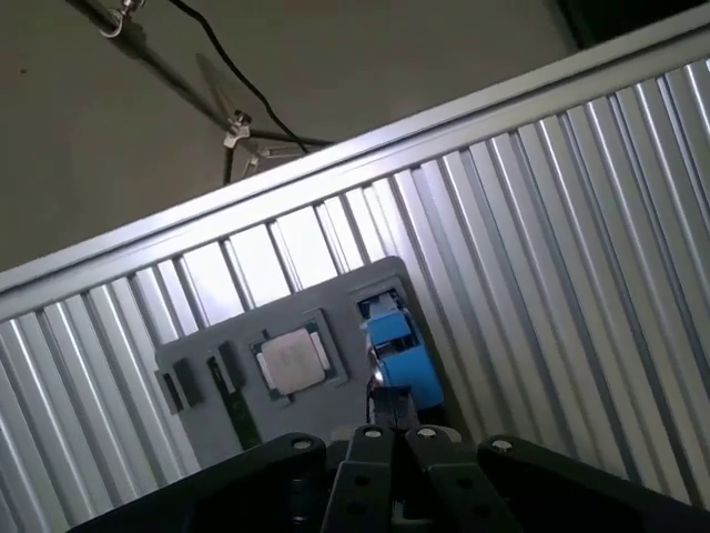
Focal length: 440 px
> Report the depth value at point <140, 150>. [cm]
Around 115.0 centimetres.
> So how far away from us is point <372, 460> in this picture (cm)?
The camera is 9.7 centimetres from point <372, 460>.
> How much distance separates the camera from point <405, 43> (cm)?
Estimated at 114.0 centimetres.
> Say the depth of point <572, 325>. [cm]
The camera is 34.0 centimetres from point <572, 325>.
